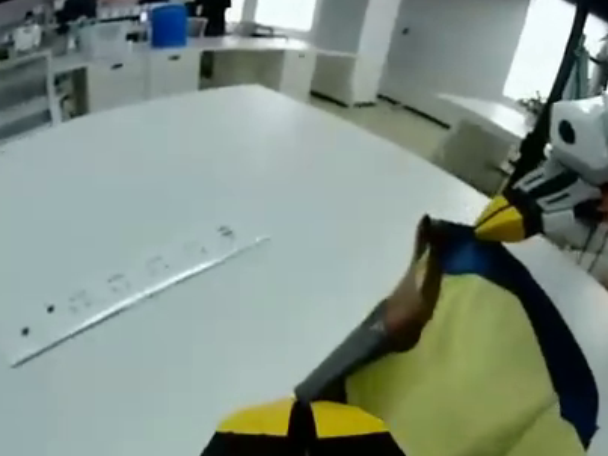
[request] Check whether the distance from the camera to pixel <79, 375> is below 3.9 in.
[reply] Nope.
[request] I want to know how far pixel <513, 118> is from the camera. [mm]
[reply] 2210 mm.
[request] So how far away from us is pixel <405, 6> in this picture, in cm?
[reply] 366.5 cm.
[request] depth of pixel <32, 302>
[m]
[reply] 0.208 m.
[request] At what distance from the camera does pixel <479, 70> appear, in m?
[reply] 3.427 m.
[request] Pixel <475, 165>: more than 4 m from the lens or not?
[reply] Nope.
